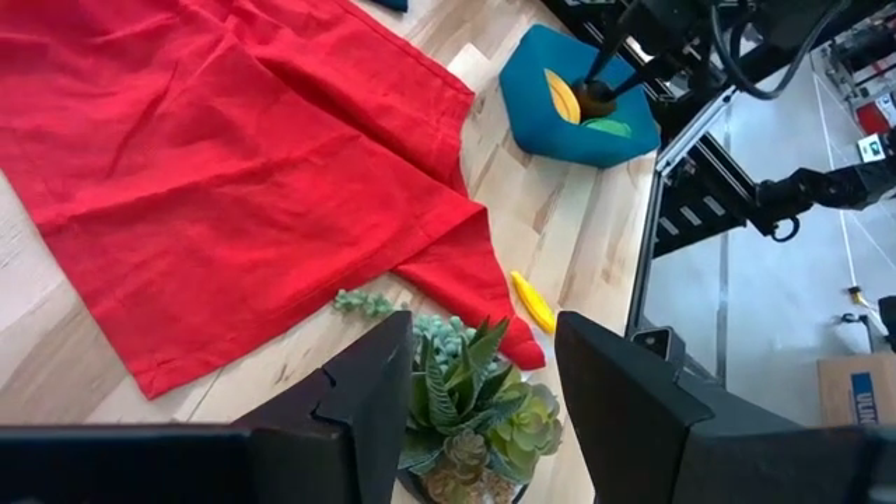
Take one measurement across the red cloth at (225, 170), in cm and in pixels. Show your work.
Physical size ≈ 33.0 cm
Edges: (28, 208), (460, 127)
Apparent size = √((460 − 28)² + (208 − 127)²) = 440 px
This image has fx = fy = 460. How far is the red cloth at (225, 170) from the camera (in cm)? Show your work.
Depth = focal length × physical size ÷ apparent size = 460 × 33.0 ÷ 440 = 34.5 cm
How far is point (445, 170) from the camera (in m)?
0.406
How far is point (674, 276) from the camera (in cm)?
229.9
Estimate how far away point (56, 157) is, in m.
0.259
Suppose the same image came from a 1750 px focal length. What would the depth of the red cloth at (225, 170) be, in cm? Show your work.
Depth = focal length × physical size ÷ apparent size = 1750 × 33.0 ÷ 440 = 131.2 cm
